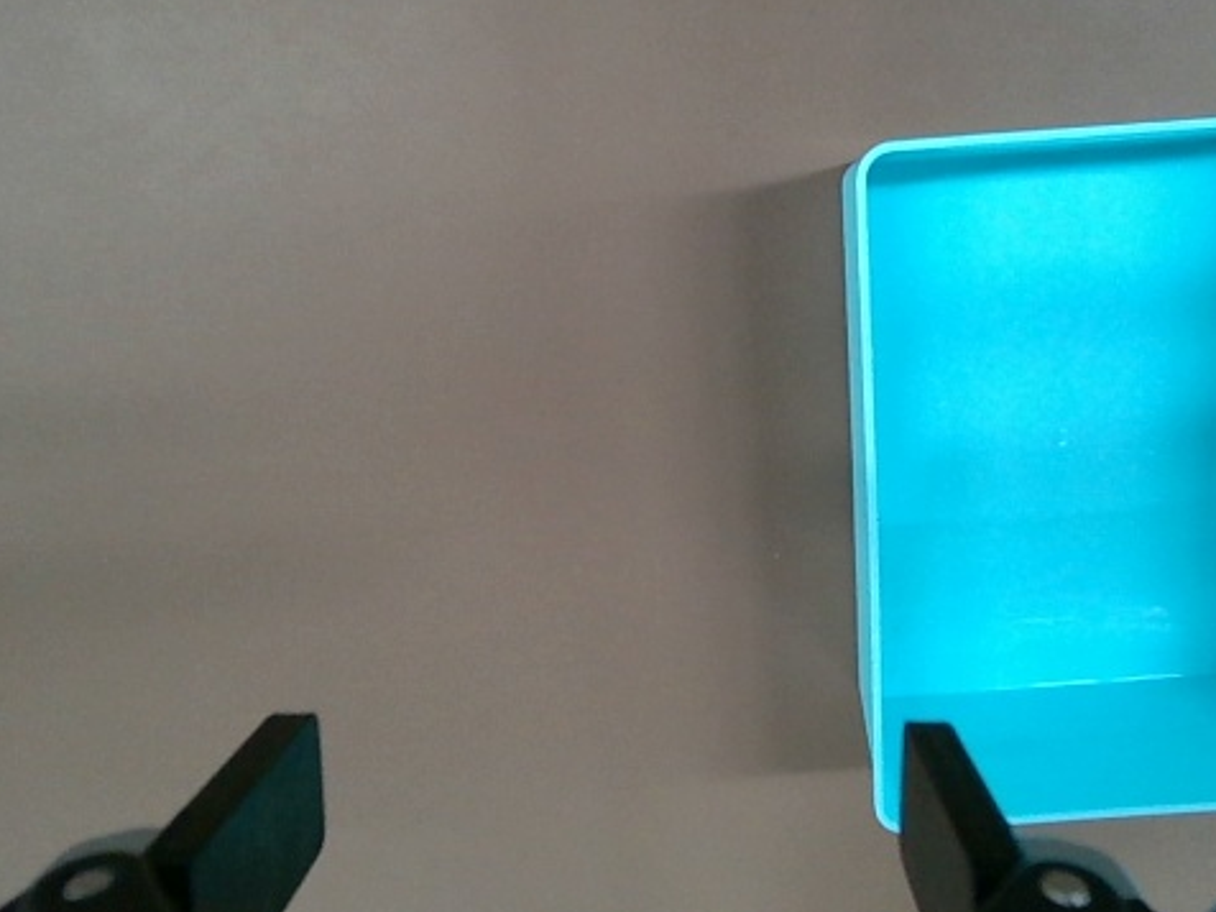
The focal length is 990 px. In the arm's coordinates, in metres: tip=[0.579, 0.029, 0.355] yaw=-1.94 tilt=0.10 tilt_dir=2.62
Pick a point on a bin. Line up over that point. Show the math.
Bin: pixel (1140, 484)
Spot straight below the gripper: (668, 351)
Error right in the image ≈ 0.255 m
Error up in the image ≈ -0.076 m
Image right, in the arm's axes = (cos(yaw), sin(yaw)) = (cos(-1.94), sin(-1.94)) = (-0.361, -0.933)
Image up, in the arm's axes = (-sin(yaw), cos(yaw)) = (0.933, -0.361)
Move = error right × image right + error up × image up = 0.255 × (-0.361, -0.933) + (-0.076) × (0.933, -0.361) = (-0.163, -0.210) m
New position = tip + move = (0.579, 0.029) + (-0.163, -0.210) = (0.416, -0.181) m
Length of the move = √((-0.163)² + (-0.210)²) = 0.266 m
Already lined up (within 0.02 m)? 0.266 ≥ 0.02, so no
